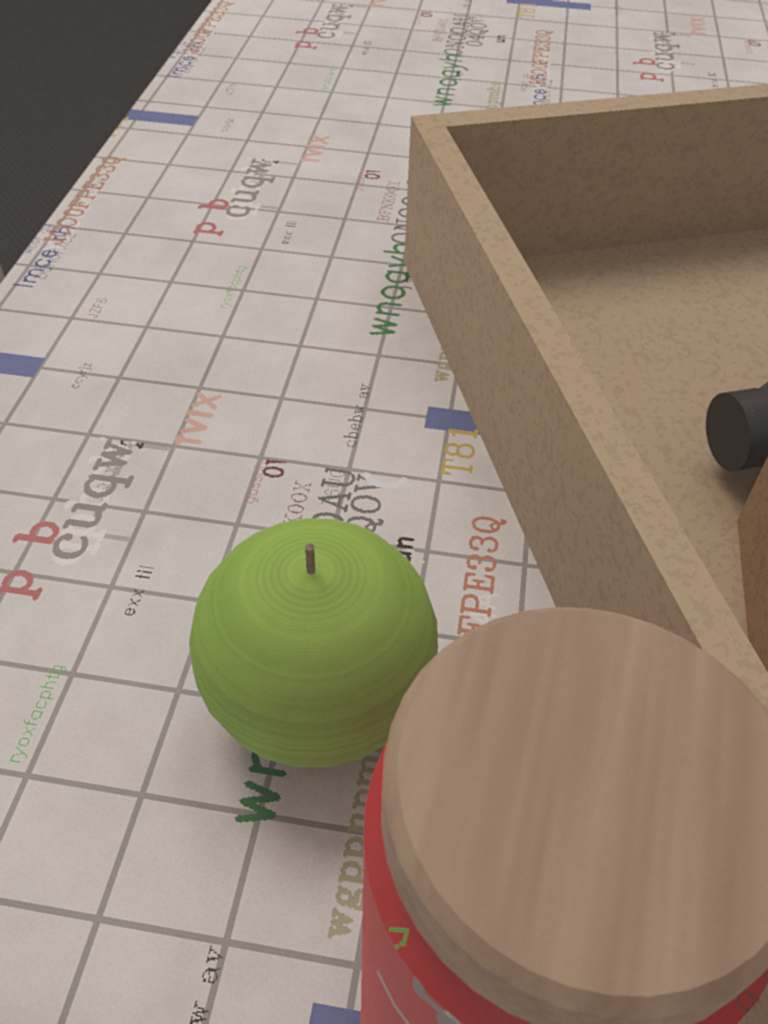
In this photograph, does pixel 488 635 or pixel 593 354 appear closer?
pixel 488 635

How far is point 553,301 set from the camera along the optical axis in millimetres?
440

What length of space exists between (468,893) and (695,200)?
427 mm

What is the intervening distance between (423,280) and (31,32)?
2921mm

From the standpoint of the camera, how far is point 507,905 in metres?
0.12

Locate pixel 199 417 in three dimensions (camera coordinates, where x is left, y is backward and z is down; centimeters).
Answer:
(7.7, -38.6, -4.0)

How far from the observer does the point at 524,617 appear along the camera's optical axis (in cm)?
14.6

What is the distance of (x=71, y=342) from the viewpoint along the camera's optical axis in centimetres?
41.6

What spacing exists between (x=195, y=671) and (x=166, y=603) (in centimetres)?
6.9

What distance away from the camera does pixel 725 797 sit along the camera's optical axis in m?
0.13

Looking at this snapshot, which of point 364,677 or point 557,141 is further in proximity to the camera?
point 557,141

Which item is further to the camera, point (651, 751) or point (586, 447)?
point (586, 447)

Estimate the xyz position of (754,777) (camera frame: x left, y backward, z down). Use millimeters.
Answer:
(-52, -129, 37)

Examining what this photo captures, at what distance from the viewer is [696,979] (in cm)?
11.1

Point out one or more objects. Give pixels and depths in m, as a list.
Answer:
- jar [568, 832]: 0.123 m

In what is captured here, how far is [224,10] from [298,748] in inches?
23.89

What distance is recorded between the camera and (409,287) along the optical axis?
1.476 feet

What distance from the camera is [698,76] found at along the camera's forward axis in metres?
0.61
